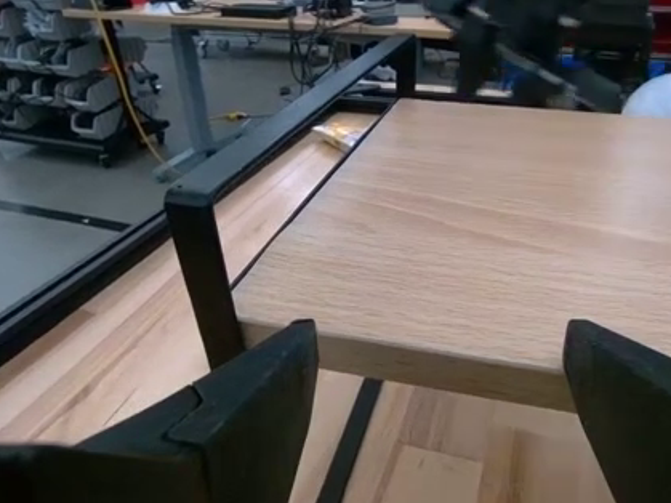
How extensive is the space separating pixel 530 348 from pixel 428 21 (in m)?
2.054

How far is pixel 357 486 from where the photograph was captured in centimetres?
24.9

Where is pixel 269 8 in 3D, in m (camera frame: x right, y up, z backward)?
(-0.263, 1.001, -2.190)

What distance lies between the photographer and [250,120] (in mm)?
3322

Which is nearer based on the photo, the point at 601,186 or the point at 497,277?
the point at 497,277

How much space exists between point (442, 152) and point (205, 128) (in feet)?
9.733

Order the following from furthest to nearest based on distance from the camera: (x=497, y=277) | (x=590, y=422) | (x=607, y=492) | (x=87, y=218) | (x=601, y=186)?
(x=87, y=218) → (x=607, y=492) → (x=601, y=186) → (x=497, y=277) → (x=590, y=422)

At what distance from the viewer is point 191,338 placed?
356mm

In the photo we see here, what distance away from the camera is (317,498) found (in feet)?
0.806

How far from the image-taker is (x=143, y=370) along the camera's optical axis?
0.334m

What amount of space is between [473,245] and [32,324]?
0.326 m

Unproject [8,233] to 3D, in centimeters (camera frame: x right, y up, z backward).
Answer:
(-136.0, 7.7, -234.9)

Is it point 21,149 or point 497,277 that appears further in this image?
point 21,149

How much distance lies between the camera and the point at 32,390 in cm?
32.9

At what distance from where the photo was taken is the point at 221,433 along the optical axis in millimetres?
65

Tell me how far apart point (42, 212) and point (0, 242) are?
0.263 meters

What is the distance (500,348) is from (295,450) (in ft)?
0.178

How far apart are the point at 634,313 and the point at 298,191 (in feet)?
1.447

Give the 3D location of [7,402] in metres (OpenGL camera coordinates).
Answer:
(-0.188, -0.088, -0.322)

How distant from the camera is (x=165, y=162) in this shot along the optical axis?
9.744ft

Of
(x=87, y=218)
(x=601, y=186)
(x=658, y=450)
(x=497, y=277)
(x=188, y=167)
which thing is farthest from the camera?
(x=188, y=167)

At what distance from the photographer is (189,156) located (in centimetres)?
299.7

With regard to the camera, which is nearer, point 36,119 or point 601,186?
point 601,186
